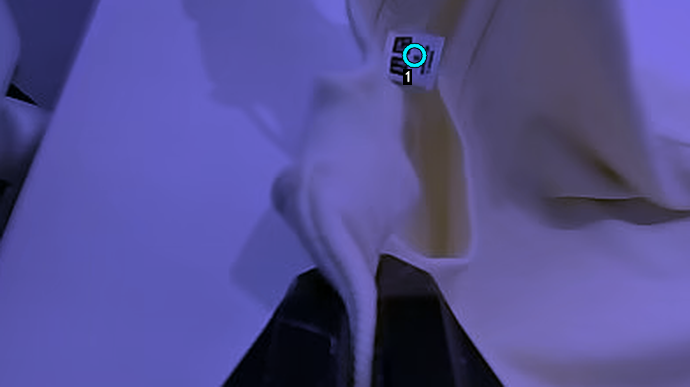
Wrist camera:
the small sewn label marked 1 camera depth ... 138 millimeters.
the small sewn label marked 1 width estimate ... 14 millimeters.
